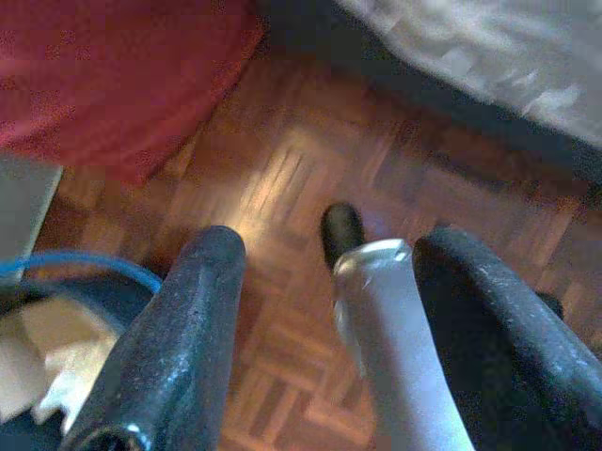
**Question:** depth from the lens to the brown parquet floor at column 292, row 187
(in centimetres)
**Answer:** The brown parquet floor at column 292, row 187 lies at roughly 65.3 centimetres from the camera.

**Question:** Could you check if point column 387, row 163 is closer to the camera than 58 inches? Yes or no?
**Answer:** yes

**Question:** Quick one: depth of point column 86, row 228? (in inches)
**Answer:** The distance from the camera to point column 86, row 228 is 26.6 inches.

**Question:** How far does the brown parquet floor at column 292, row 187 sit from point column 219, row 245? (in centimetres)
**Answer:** The vector from point column 219, row 245 to the brown parquet floor at column 292, row 187 has a length of 57.1 centimetres.

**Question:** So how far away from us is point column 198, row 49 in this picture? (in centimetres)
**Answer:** Point column 198, row 49 appears at a camera distance of 48.6 centimetres.

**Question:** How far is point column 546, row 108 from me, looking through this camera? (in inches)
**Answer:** Point column 546, row 108 is at a depth of 16.4 inches.

